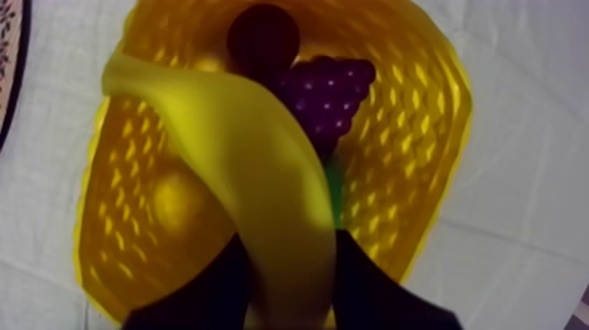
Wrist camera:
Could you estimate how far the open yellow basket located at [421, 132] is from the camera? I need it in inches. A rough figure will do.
Approximately 8 inches.
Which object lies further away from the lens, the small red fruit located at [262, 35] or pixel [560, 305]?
Pixel [560, 305].
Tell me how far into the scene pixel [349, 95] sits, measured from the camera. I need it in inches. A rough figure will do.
Approximately 8 inches.
